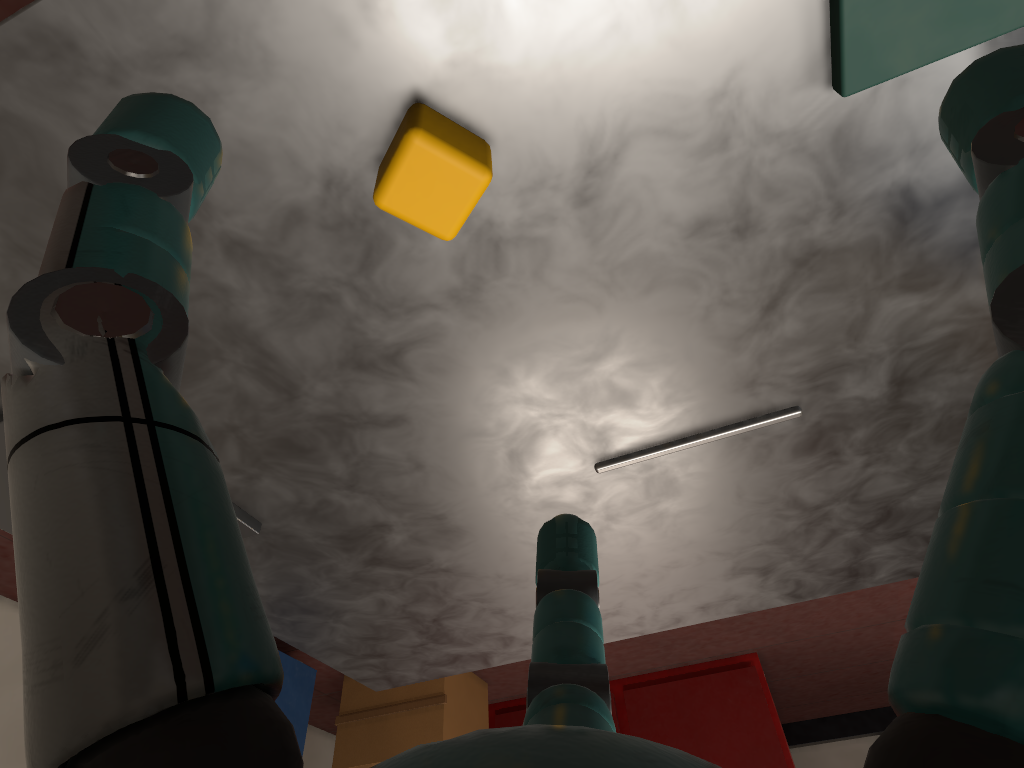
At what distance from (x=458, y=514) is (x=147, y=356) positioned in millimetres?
679

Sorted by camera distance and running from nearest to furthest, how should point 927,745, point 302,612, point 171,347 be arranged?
point 927,745
point 171,347
point 302,612

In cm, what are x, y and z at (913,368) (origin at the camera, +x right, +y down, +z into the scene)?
(38.9, -1.5, 58.8)

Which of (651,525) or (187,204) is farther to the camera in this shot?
(651,525)

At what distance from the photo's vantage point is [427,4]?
34.9 cm

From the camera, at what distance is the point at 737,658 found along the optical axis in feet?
10.862

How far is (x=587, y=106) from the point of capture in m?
0.395

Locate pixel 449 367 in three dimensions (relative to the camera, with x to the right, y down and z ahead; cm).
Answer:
(-5.7, -1.5, 55.5)

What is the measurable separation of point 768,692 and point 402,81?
11.766 feet

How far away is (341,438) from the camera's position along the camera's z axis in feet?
2.027

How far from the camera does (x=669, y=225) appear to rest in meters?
0.461

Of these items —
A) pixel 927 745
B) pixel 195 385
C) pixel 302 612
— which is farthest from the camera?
pixel 302 612

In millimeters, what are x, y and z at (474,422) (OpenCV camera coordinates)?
(-38, 39, 611)

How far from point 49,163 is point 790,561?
926 mm

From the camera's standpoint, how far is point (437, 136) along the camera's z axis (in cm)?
36.1

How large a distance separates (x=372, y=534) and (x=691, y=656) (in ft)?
10.080

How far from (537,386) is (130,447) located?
0.522 metres

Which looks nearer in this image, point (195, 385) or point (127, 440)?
point (127, 440)

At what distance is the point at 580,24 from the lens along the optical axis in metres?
0.361

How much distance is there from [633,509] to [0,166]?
26.13 inches

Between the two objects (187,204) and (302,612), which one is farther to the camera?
(302,612)

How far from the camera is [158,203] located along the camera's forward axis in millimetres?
88

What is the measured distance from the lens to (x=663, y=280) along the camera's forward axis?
1.632ft
